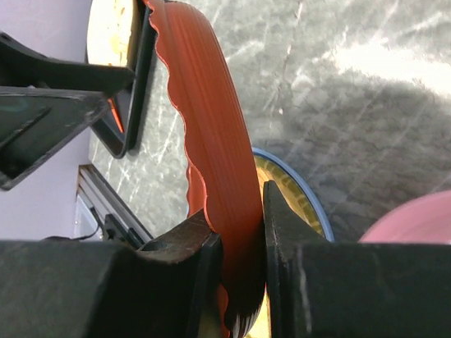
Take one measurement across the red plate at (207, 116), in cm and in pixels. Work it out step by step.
Actual span ≈ 11.7 cm
Edge pixels: (185, 3), (249, 328)
Apparent span = sqrt((249 - 185)^2 + (328 - 3)^2) = 331 px
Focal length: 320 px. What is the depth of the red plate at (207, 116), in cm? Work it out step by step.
Depth = focal length * actual span / apparent span = 320 * 11.7 / 331 = 11.3 cm
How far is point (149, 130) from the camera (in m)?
0.490
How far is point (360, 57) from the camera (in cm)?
24.4
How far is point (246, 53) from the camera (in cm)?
33.3
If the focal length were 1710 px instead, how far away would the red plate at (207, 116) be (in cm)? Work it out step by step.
Depth = focal length * actual span / apparent span = 1710 * 11.7 / 331 = 60.4 cm
